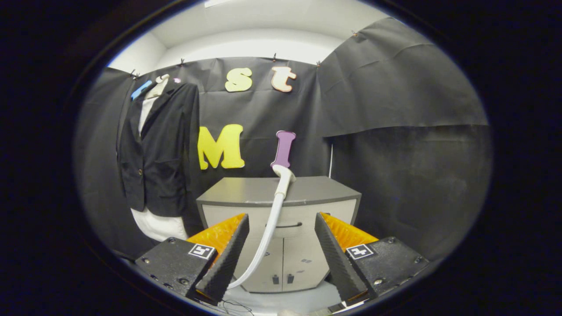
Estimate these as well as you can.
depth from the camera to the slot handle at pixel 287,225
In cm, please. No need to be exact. 41 cm
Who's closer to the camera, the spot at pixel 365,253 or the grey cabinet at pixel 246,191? the spot at pixel 365,253
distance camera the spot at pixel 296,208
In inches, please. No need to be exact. 16 in
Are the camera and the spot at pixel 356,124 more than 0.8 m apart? no
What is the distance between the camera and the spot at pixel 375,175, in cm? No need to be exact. 56 cm
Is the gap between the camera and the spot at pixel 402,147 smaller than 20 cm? no
